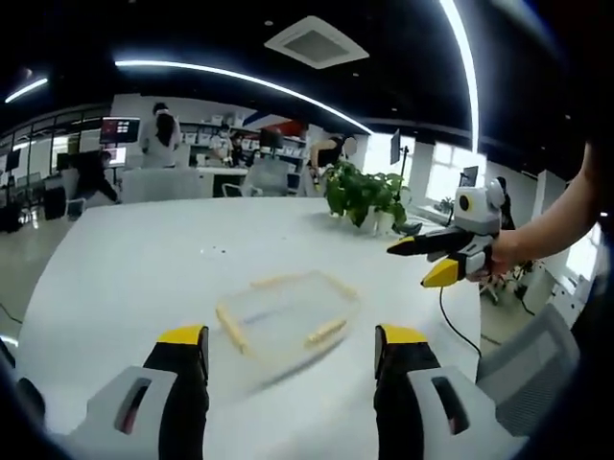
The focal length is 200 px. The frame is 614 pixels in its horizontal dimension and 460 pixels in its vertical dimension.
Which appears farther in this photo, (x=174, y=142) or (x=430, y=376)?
(x=174, y=142)

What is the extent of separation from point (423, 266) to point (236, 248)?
579mm

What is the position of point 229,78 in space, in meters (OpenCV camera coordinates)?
(-1.499, -3.255, 3.211)

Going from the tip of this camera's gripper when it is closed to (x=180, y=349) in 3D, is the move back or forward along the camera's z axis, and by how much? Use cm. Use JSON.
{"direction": "back", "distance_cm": 5.3}

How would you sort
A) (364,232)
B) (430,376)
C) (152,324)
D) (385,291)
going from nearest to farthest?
(430,376) → (152,324) → (385,291) → (364,232)

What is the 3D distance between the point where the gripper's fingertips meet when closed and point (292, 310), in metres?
0.214

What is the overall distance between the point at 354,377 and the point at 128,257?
1.661 feet

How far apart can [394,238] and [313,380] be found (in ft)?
2.506

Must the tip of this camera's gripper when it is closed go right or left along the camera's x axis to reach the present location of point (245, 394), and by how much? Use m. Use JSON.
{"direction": "left", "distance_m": 0.058}

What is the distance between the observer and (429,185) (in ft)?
14.919

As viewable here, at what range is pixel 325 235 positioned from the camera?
718mm

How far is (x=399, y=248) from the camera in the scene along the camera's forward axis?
0.972ft

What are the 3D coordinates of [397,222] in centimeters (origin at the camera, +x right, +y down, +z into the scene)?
(40.3, -3.7, 78.0)

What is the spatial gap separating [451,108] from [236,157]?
16.786ft

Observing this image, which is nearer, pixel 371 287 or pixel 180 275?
pixel 180 275

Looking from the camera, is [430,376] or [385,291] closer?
[430,376]

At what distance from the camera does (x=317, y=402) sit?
0.168 meters

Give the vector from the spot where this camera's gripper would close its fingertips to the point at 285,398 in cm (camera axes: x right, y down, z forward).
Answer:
(-1.4, 13.3, 4.5)

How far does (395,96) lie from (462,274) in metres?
4.210

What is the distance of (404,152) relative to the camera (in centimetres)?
202.5

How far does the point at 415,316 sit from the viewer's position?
33.5cm

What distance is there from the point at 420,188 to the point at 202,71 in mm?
5936

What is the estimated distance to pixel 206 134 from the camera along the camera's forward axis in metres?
4.283

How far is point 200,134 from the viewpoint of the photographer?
419.0 centimetres

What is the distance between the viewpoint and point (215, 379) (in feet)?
0.563

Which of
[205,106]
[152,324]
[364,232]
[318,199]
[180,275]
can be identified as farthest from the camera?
[205,106]

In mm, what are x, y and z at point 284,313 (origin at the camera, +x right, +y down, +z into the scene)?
(-26, 133, 312)
